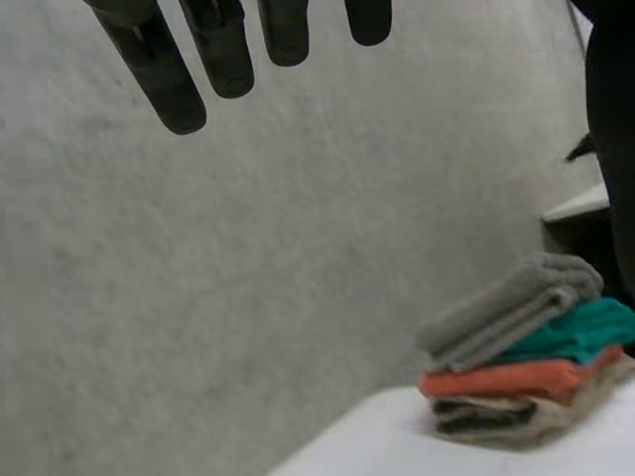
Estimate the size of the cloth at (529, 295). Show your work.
Real span ≈ 23.4 cm
Endpoints: (429, 354), (586, 263)
Apparent span = √((586 − 429)² + (354 − 263)²) = 181 px
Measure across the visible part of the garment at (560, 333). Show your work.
Real span ≈ 5.0 cm
Endpoints: (554, 319), (572, 360)
Apparent span = √((572 − 554)² + (360 − 319)²) = 45 px
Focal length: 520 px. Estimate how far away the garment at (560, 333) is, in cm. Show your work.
Distance from the camera = focal length × real span ÷ apparent span = 520 × 5.0 ÷ 45 = 57.8 cm
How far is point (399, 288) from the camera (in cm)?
112.4
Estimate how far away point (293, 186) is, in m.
0.957
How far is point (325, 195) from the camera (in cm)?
101.1
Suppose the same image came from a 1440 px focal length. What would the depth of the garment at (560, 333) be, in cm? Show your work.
Distance from the camera = focal length × real span ÷ apparent span = 1440 × 5.0 ÷ 45 = 160.0 cm
